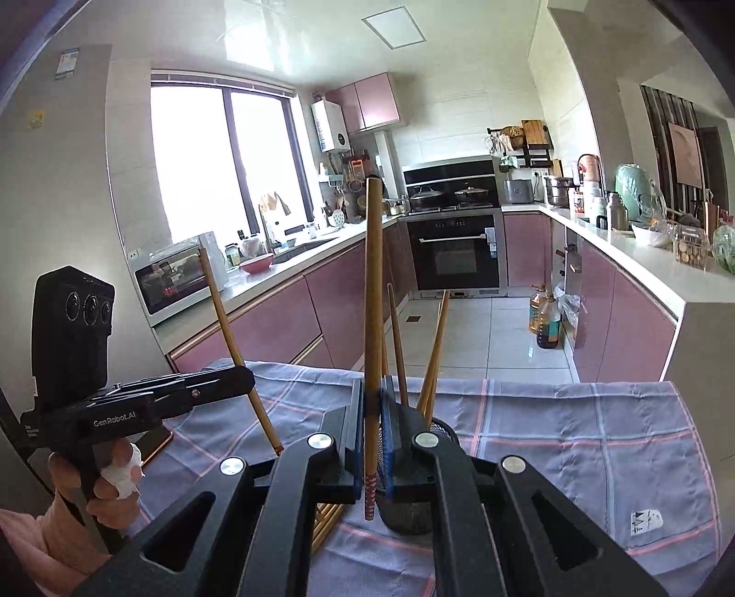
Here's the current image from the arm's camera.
Question: What's the range from the camera to the spot at [283, 254]?
a. 1.7 m
b. 1.2 m
c. 2.5 m
Answer: a

Question: Depth ordering question: the spot at [503, 297] in front of the spot at [230, 162] relative to the camera?
a. Yes
b. No
Answer: b

Question: The spot at [489, 365] and the spot at [454, 292]: which of them is farther from the lens?
a. the spot at [454, 292]
b. the spot at [489, 365]
Answer: a

Question: What's the depth to the spot at [254, 239]?
a. 1.5 m
b. 0.9 m
Answer: a

Question: does the spot at [264, 262] exceed 2 m in distance from the camera
a. Yes
b. No
Answer: b

Question: Measure the straight-line distance from the spot at [254, 239] to the spot at [454, 292].
a. 1.7 m
b. 4.7 m
c. 1.1 m
d. 2.9 m
Answer: a

